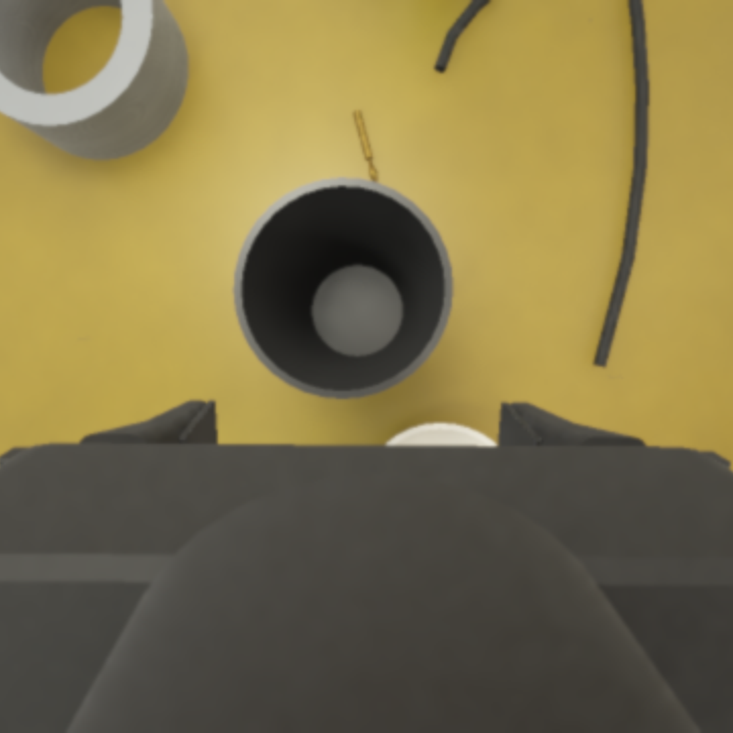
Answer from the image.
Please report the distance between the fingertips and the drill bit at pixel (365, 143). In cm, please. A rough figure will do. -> 21 centimeters.
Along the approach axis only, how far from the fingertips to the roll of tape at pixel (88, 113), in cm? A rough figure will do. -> 15 centimeters.
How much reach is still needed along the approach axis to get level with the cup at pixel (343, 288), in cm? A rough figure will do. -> 17 centimeters.
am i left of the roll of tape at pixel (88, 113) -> Nope.
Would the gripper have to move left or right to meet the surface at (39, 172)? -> Left.
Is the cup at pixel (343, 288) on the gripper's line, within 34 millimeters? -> Yep.
